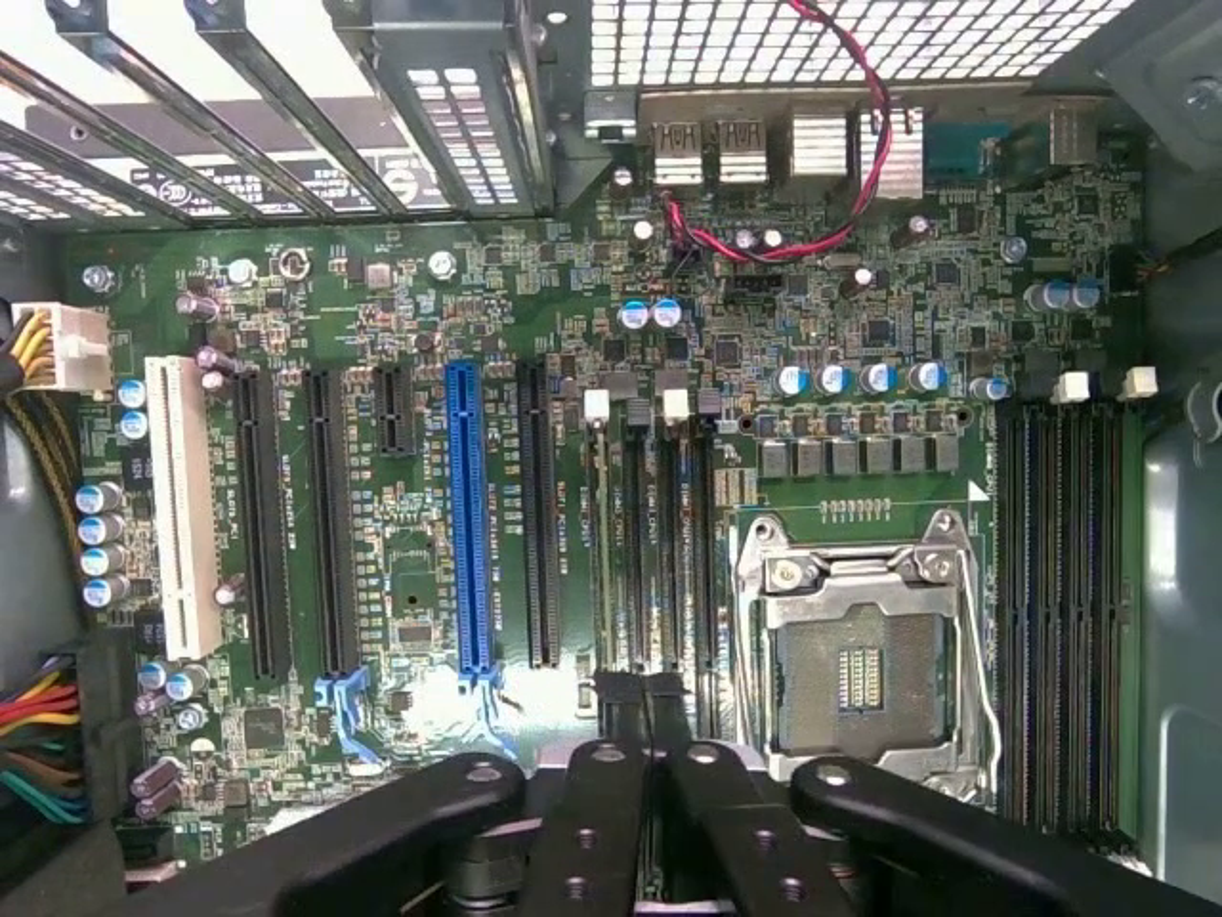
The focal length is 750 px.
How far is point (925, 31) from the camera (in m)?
0.161
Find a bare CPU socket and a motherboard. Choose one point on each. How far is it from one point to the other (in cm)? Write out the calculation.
Bare CPU socket: at (863, 660), depth ≈ 23.1 cm
Motherboard: at (384, 287), depth ≈ 21.9 cm
Difference across the image ≈ 18.2 cm
Depth difference = 23.1 − 21.9 = 1.2 cm
Total distance = √(difference across the image² + depth difference²) = √(18.2² + 1.2²) = 18.2 cm
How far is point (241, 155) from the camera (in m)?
0.167
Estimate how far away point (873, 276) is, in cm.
22.5
